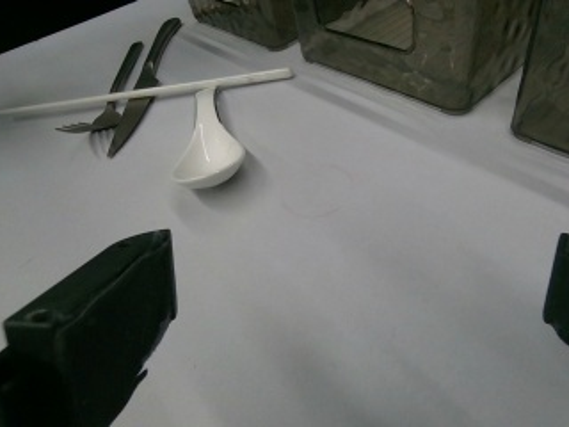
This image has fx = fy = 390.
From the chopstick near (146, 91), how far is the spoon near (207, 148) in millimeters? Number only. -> 120
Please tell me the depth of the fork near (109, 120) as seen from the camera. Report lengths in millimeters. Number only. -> 309
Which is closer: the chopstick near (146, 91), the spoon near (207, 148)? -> spoon
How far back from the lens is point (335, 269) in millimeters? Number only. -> 171
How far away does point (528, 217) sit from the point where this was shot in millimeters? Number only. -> 163
